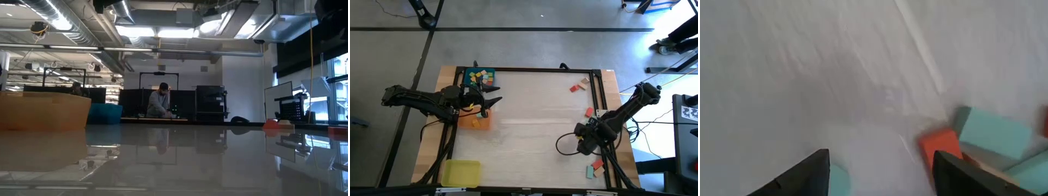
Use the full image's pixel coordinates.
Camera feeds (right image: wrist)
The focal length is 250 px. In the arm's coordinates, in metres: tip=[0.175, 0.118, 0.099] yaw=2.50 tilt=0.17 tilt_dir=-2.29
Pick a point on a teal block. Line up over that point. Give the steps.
Teal block: pixel (839, 191)
Spot straight below the gripper: (870, 115)
Gap right in the picture ~ -0.029 m
Gap up in the picture ~ -0.069 m
Picture right, in the arm's axes = (cos(yaw), sin(yaw)) = (cos(2.50), sin(2.50)) = (-0.801, 0.598)
Picture up, in the arm's axes = (-sin(yaw), cos(yaw)) = (-0.598, -0.801)
Move = gap right * picture right + gap up * picture up = -0.029 * (-0.801, 0.598) + (-0.069) * (-0.598, -0.801) = (0.064, 0.038) m
New position = tip + move = (0.175, 0.118) + (0.064, 0.038) = (0.239, 0.156) m
Distance to move = sqrt(0.064**2 + 0.038**2) = 0.074 m
Lined up already (within 0.02 m)? 0.074 >= 0.02, so no
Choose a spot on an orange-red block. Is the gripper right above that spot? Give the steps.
Orange-red block: pixel (940, 145)
Spot straight below the gripper: (870, 115)
Gap right in the picture ~ 0.059 m
Gap up in the picture ~ -0.024 m
Picture right, in the arm's axes = (cos(yaw), sin(yaw)) = (cos(2.50), sin(2.50)) = (-0.801, 0.598)
Picture up, in the arm's axes = (-sin(yaw), cos(yaw)) = (-0.598, -0.801)
Move = gap right * picture right + gap up * picture up = 0.059 * (-0.801, 0.598) + (-0.024) * (-0.598, -0.801) = (-0.033, 0.055) m
New position = tip + move = (0.175, 0.118) + (-0.033, 0.055) = (0.142, 0.173) m
Distance to move = sqrt((-0.033)**2 + 0.055**2) = 0.064 m
Lined up (within 0.02 m)? 0.064 >= 0.02, so no
